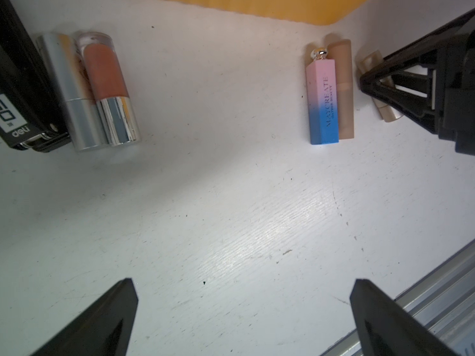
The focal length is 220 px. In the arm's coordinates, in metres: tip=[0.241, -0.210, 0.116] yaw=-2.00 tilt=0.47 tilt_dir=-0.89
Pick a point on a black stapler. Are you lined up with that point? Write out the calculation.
Black stapler: at (2, 88)
Where the gripper would land: (225, 221)
Offset right in the image: about -0.134 m
Offset up in the image: about 0.093 m
Image right, in the arm's axes = (cos(yaw), sin(yaw)) = (cos(-2.00), sin(-2.00)) = (-0.416, -0.909)
Image up, in the arm's axes = (-sin(yaw), cos(yaw)) = (0.909, -0.416)
Move = offset right * image right + offset up * image up = -0.134 * (-0.416, -0.909) + 0.093 * (0.909, -0.416) = (0.140, 0.083) m
Target = tip + move = (0.241, -0.210) + (0.140, 0.083) = (0.381, -0.127) m
Length of the move = sqrt(0.140^2 + 0.083^2) = 0.163 m
Lined up (within 0.02 m)? 0.163 >= 0.02, so no
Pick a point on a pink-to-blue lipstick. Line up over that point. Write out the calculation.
Pink-to-blue lipstick: at (322, 102)
Where the gripper would land: (225, 221)
Offset right in the image: about 0.084 m
Offset up in the image: about 0.101 m
Image right, in the arm's axes = (cos(yaw), sin(yaw)) = (cos(-2.00), sin(-2.00)) = (-0.416, -0.909)
Image up, in the arm's axes = (-sin(yaw), cos(yaw)) = (0.909, -0.416)
Move = offset right * image right + offset up * image up = 0.084 * (-0.416, -0.909) + 0.101 * (0.909, -0.416) = (0.057, -0.118) m
Target = tip + move = (0.241, -0.210) + (0.057, -0.118) = (0.298, -0.328) m
Length of the move = sqrt(0.057^2 + (-0.118)^2) = 0.131 m
Lined up before moving (within 0.02 m)? 0.131 >= 0.02, so no
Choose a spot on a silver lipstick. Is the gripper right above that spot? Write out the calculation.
Silver lipstick: at (69, 92)
Where the gripper would land: (225, 221)
Offset right in the image: about -0.109 m
Offset up in the image: about 0.097 m
Image right, in the arm's axes = (cos(yaw), sin(yaw)) = (cos(-2.00), sin(-2.00)) = (-0.416, -0.909)
Image up, in the arm's axes = (-sin(yaw), cos(yaw)) = (0.909, -0.416)
Move = offset right * image right + offset up * image up = -0.109 * (-0.416, -0.909) + 0.097 * (0.909, -0.416) = (0.134, 0.059) m
Target = tip + move = (0.241, -0.210) + (0.134, 0.059) = (0.375, -0.151) m
Length of the move = sqrt(0.134^2 + 0.059^2) = 0.146 m
Lined up (within 0.02 m)? 0.146 >= 0.02, so no
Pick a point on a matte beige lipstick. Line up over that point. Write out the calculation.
Matte beige lipstick: at (345, 95)
Where the gripper would land: (225, 221)
Offset right in the image: about 0.109 m
Offset up in the image: about 0.108 m
Image right, in the arm's axes = (cos(yaw), sin(yaw)) = (cos(-2.00), sin(-2.00)) = (-0.416, -0.909)
Image up, in the arm's axes = (-sin(yaw), cos(yaw)) = (0.909, -0.416)
Move = offset right * image right + offset up * image up = 0.109 * (-0.416, -0.909) + 0.108 * (0.909, -0.416) = (0.053, -0.144) m
Target = tip + move = (0.241, -0.210) + (0.053, -0.144) = (0.294, -0.354) m
Length of the move = sqrt(0.053^2 + (-0.144)^2) = 0.153 m
Lined up before moving (within 0.02 m)? 0.153 >= 0.02, so no
